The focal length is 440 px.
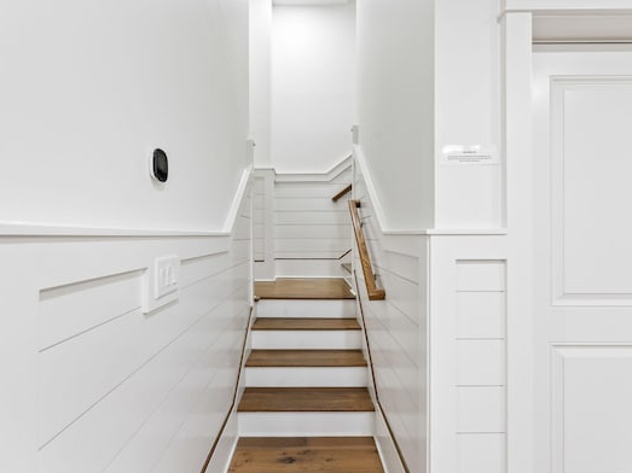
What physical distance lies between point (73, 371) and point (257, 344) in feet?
7.27

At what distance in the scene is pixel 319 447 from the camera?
2.26m

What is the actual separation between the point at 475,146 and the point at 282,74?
3.57 meters

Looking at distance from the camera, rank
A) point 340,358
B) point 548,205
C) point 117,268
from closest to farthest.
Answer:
point 117,268 < point 548,205 < point 340,358

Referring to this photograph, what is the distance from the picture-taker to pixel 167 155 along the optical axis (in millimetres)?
1199

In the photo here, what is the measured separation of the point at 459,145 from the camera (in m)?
1.41

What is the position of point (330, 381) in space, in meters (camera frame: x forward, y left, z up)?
(2.62, -0.08, -0.87)

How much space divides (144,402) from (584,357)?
141 cm

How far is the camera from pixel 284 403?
2410 mm

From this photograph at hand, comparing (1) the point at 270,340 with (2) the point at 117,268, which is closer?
(2) the point at 117,268

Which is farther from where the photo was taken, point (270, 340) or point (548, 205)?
point (270, 340)

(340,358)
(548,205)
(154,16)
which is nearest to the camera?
(154,16)

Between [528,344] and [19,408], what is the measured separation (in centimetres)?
136

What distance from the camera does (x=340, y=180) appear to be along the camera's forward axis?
4435 mm

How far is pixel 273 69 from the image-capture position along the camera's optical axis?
15.0 feet

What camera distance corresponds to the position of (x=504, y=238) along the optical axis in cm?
140

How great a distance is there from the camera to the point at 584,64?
153 cm

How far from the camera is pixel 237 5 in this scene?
2390 millimetres

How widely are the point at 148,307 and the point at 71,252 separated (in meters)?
0.36

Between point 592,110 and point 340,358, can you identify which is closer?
point 592,110

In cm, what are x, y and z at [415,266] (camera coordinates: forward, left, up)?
(158, -35, -11)

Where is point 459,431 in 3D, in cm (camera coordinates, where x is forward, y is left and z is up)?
(141, -45, -62)

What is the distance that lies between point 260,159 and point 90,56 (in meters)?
3.41
